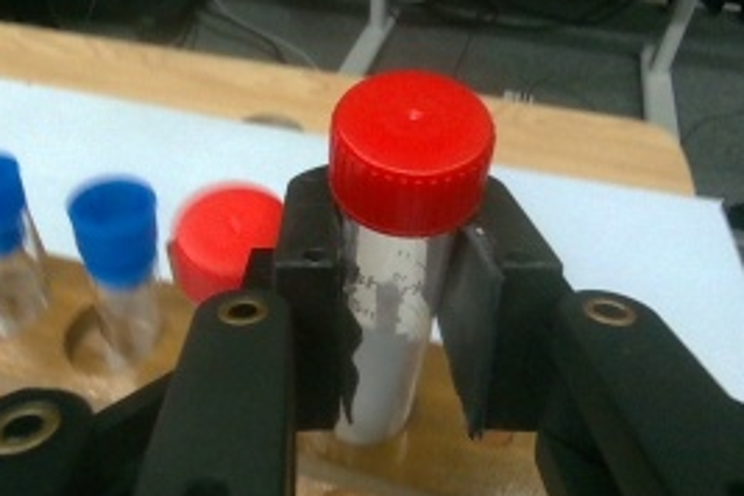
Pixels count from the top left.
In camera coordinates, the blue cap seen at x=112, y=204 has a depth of 0.116 m.
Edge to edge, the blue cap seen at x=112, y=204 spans 0.014 m.
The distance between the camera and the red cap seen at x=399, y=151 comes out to 0.073 m.
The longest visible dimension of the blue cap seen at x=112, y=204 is 0.021 m.
